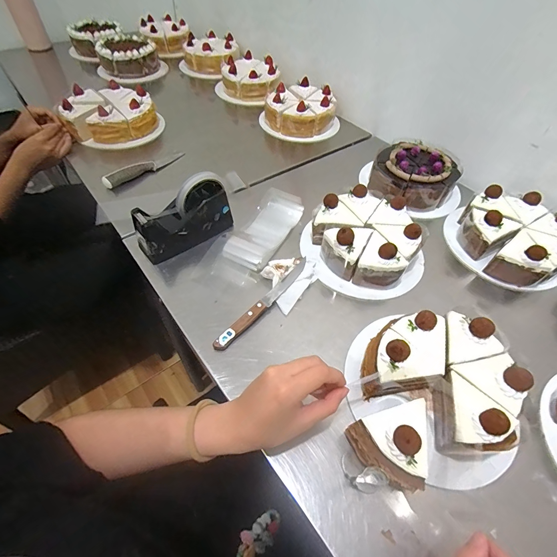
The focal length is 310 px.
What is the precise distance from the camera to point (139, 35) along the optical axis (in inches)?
37.61

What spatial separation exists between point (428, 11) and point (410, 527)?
90.8 cm

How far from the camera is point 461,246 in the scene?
0.565 m

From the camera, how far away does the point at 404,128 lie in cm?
77.3

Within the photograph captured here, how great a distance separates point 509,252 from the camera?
1.588 feet

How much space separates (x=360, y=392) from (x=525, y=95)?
0.717 m

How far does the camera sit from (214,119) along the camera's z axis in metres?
0.915

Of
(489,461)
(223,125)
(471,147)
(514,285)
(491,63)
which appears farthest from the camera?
(223,125)

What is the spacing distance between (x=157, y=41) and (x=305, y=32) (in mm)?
503

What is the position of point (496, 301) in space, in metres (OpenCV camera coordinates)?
(0.379, 0.039, 0.536)

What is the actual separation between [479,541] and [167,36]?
134.7cm

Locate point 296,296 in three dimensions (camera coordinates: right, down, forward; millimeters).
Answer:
(28, 28, 472)

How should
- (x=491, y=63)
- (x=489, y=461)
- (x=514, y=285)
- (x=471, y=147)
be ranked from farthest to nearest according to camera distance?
1. (x=471, y=147)
2. (x=491, y=63)
3. (x=514, y=285)
4. (x=489, y=461)

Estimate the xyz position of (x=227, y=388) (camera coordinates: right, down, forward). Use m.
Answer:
(-0.066, 0.143, 0.400)

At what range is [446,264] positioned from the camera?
0.613 metres

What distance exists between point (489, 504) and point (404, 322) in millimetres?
233

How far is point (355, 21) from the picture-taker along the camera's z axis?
29.21 inches

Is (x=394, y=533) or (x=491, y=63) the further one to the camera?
(x=491, y=63)

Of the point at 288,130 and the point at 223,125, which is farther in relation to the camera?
the point at 223,125

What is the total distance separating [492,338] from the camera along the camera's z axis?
1.270 ft

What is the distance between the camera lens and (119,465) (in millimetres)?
325

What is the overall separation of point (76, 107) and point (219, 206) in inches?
17.88
